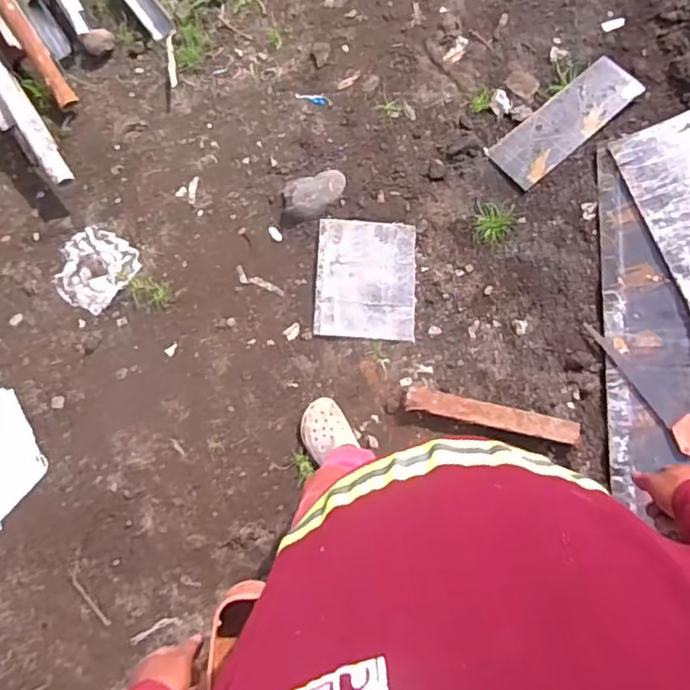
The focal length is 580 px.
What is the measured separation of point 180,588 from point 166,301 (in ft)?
2.076

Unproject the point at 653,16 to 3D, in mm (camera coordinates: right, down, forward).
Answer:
(880, -935, 1491)

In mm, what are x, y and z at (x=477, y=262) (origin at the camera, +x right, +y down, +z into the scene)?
(348, -222, 1480)

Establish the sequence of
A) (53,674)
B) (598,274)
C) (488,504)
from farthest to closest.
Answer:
(598,274) → (53,674) → (488,504)

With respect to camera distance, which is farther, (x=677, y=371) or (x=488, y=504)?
(x=677, y=371)

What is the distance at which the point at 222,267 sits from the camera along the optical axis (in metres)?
1.442

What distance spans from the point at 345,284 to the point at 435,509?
1.129 metres

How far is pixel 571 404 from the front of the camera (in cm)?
140.2

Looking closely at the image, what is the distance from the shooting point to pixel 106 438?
1.404 m

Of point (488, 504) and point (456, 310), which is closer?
point (488, 504)

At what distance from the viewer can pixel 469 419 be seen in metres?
1.357

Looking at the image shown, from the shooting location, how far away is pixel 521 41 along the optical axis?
60.42 inches

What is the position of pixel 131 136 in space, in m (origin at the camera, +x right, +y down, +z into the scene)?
(-0.594, -0.587, 1.547)

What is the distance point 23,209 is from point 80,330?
1.296 ft

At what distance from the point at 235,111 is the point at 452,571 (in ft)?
4.941

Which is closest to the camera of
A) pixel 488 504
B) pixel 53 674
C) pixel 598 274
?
pixel 488 504

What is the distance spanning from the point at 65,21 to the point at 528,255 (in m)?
1.518

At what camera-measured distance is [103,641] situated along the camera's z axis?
131.1cm

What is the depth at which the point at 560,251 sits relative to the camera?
4.759 ft

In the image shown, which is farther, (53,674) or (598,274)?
(598,274)

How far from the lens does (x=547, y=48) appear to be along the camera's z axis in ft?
5.000

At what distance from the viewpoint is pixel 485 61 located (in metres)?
1.540

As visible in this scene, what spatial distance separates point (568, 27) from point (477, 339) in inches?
37.46
